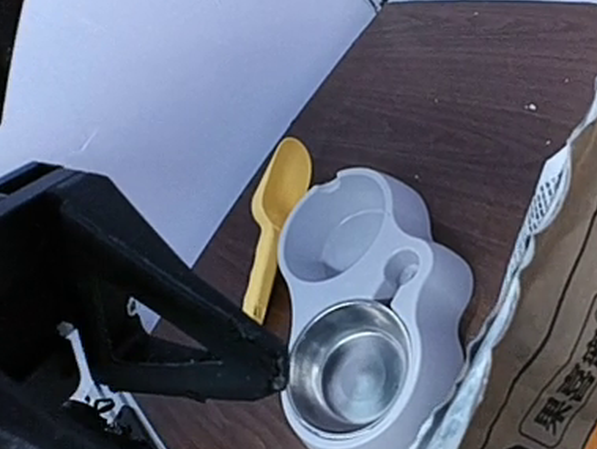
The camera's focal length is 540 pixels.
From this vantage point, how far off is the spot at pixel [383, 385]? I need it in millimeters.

417mm.

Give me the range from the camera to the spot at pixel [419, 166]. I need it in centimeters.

56.2cm.

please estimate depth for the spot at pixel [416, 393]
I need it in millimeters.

371mm.

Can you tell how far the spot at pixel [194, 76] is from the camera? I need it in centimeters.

73.5cm.

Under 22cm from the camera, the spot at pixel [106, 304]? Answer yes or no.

Yes.

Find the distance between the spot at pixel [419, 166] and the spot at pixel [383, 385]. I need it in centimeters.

24.9cm.

